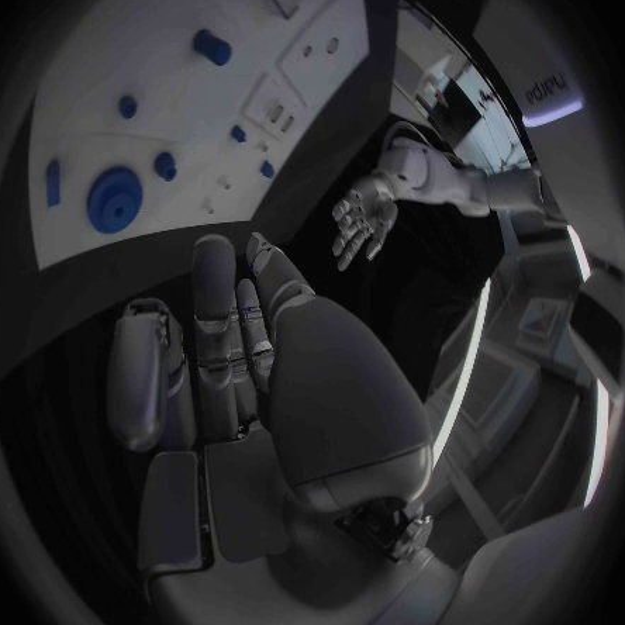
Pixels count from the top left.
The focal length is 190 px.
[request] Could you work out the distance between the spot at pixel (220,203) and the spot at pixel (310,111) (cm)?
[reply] About 19.4 cm.
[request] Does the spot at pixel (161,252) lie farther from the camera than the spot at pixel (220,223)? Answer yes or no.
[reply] No.
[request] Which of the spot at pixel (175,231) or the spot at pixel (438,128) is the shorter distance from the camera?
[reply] The spot at pixel (175,231).
